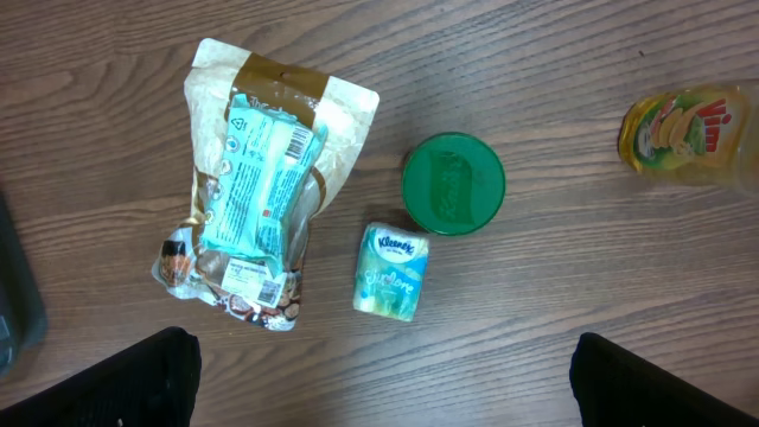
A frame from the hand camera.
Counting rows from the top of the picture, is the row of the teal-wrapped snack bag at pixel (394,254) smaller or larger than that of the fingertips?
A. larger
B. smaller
B
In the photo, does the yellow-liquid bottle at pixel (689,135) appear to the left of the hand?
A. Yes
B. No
B
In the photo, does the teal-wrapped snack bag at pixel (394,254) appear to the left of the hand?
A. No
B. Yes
A
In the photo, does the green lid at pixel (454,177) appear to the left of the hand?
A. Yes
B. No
B
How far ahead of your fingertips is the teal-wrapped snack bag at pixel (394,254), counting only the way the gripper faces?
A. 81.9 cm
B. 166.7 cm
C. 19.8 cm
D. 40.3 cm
C
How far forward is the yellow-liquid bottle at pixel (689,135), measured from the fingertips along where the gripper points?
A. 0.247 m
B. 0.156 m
B
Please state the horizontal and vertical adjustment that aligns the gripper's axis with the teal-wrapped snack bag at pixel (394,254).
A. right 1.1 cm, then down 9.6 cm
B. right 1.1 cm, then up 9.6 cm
A
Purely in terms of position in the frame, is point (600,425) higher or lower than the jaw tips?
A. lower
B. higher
A
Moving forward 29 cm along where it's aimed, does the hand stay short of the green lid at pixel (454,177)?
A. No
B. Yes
A
